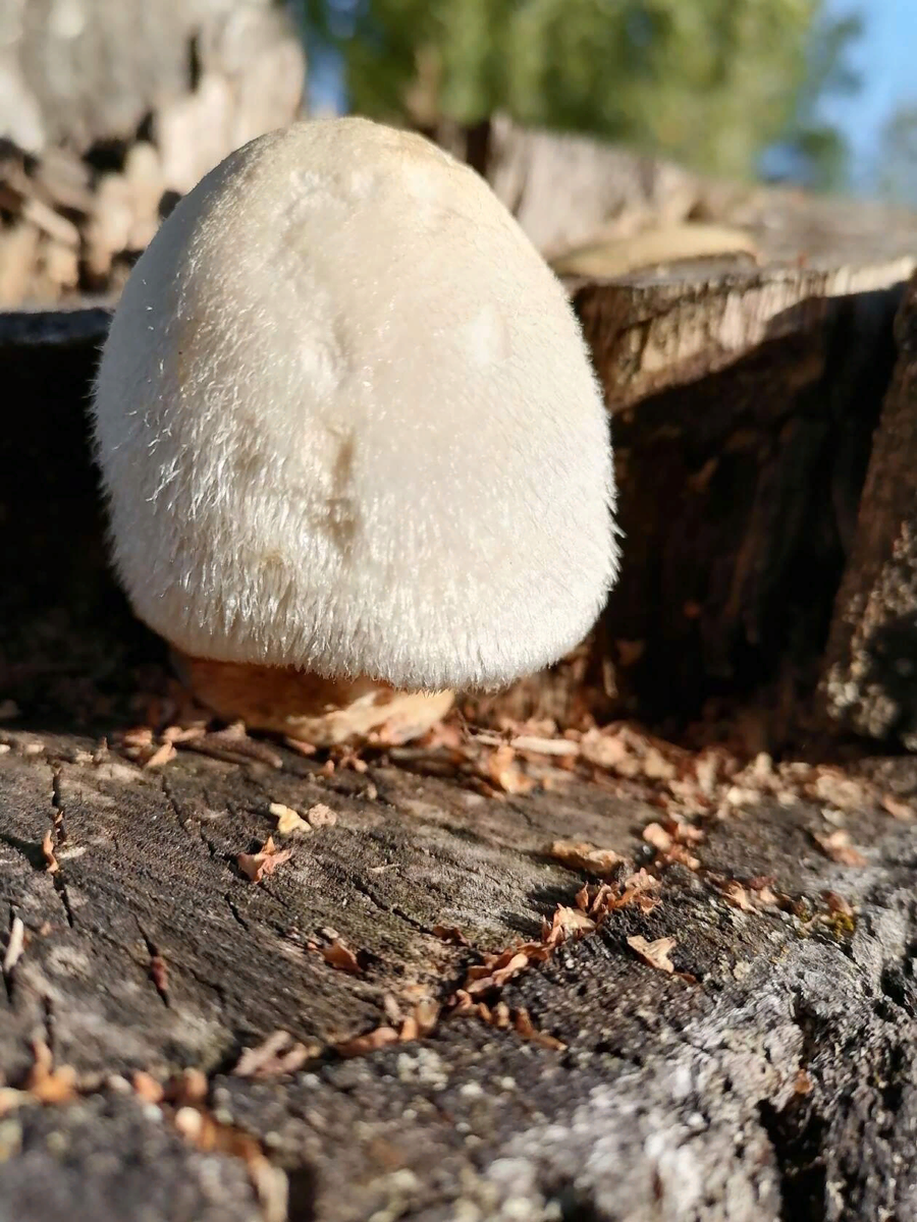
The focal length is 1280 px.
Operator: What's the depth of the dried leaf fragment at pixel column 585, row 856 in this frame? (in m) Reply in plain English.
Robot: Along the camera's viewing axis, the dried leaf fragment at pixel column 585, row 856 is 0.13 meters out.
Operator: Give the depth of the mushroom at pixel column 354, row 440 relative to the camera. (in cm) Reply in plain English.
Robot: Looking through the camera, the mushroom at pixel column 354, row 440 is about 12 centimeters away.
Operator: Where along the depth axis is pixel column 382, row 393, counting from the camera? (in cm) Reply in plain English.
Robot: Pixel column 382, row 393 lies at roughly 12 centimeters from the camera.
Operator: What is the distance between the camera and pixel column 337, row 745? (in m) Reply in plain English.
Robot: Pixel column 337, row 745 is at a depth of 0.15 meters.
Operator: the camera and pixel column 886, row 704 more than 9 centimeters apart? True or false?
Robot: true
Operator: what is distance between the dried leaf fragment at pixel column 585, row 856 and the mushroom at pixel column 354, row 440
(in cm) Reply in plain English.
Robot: The dried leaf fragment at pixel column 585, row 856 and the mushroom at pixel column 354, row 440 sit about 5 centimeters from each other.
